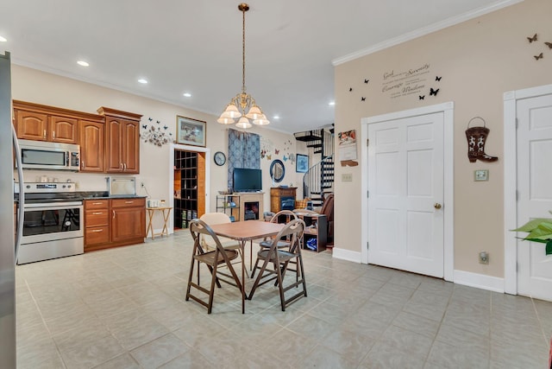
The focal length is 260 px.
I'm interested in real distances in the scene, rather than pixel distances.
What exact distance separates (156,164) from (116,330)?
4.20 meters

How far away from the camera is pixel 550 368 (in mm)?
891

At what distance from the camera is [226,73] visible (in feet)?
14.9

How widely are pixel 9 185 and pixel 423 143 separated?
377 cm

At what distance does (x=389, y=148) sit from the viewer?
3494mm

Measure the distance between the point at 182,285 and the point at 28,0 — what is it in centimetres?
352

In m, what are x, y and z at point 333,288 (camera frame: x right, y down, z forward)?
(0.65, 1.18, 2.90)

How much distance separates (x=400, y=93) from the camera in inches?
134

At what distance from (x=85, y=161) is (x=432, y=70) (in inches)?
219

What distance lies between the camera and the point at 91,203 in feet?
14.3

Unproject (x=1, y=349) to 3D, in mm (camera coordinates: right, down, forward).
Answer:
(-1314, 788, 1221)

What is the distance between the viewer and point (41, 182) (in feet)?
13.7

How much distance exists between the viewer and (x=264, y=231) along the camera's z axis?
8.58 ft

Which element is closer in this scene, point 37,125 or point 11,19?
point 11,19

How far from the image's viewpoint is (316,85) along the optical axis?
505 centimetres

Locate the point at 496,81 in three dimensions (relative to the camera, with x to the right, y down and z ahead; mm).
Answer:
(2412, -1123, 2793)

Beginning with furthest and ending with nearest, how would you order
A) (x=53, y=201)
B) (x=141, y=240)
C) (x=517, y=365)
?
(x=141, y=240)
(x=53, y=201)
(x=517, y=365)

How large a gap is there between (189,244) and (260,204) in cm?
306

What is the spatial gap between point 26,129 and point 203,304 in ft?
13.0

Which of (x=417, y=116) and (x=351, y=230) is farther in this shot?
(x=351, y=230)

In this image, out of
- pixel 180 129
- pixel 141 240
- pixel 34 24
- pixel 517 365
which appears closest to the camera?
pixel 517 365

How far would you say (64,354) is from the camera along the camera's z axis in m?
1.79

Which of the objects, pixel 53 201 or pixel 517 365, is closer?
pixel 517 365
